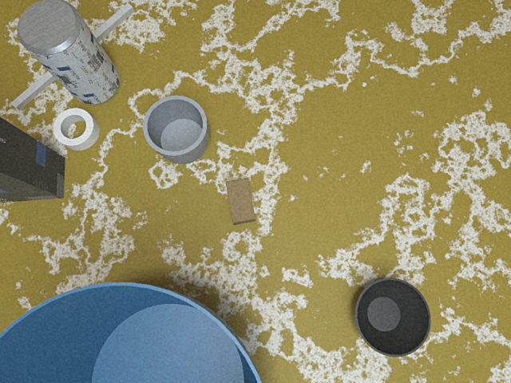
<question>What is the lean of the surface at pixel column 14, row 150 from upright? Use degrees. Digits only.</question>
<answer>0</answer>
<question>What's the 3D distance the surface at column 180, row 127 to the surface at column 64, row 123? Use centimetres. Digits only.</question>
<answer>14.5</answer>
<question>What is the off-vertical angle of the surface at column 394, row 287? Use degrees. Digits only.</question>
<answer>33</answer>
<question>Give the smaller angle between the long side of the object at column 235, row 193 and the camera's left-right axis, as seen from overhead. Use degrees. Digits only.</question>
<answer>80</answer>
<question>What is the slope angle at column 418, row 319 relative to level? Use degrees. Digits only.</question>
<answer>57</answer>
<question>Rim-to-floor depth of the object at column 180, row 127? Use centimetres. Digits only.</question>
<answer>4.7</answer>
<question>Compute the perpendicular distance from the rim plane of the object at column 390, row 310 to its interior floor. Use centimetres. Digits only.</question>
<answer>2.9</answer>
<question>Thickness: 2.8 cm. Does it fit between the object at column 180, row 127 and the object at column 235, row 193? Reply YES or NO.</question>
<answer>YES</answer>
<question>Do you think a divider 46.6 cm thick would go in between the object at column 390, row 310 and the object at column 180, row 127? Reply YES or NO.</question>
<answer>NO</answer>
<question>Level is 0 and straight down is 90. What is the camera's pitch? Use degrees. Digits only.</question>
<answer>77</answer>
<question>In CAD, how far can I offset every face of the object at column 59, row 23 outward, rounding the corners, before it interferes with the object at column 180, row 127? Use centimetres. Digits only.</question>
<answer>7.5</answer>
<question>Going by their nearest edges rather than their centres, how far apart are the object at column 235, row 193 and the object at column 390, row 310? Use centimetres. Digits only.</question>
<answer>14.3</answer>
